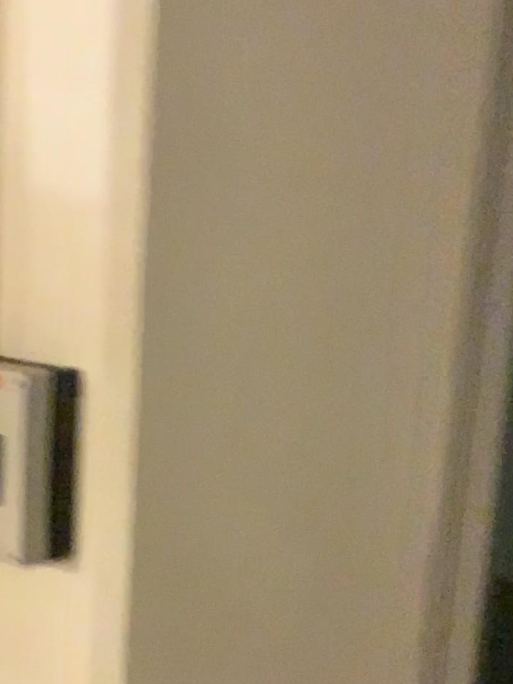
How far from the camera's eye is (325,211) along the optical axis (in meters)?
1.62

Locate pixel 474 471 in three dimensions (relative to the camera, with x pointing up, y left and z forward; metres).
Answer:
(-0.22, -0.37, 2.00)

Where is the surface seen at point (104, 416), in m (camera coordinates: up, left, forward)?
(-0.09, 0.19, 1.42)

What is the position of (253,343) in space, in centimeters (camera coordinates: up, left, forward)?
(0, 0, 153)

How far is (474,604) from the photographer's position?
2.05 meters

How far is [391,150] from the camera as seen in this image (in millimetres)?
1718

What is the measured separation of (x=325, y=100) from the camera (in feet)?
5.20

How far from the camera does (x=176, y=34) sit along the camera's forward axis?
137 centimetres

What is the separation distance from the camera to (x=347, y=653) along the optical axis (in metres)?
1.82

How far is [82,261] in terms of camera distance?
1.45m

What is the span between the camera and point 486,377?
199 cm

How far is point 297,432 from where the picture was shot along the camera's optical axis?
64.3 inches
